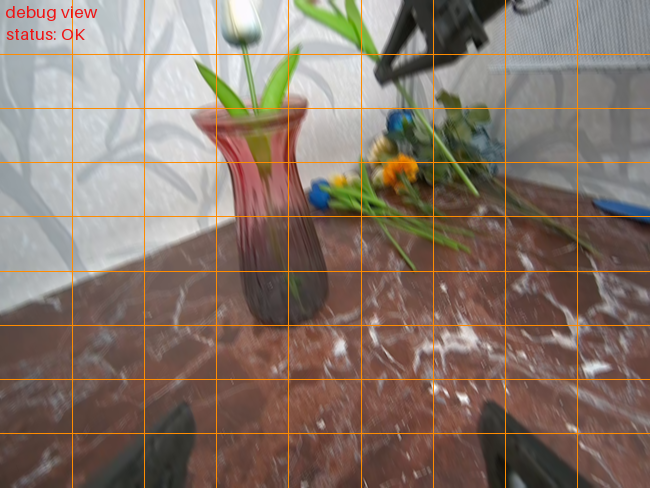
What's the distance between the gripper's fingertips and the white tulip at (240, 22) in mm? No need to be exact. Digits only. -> 298
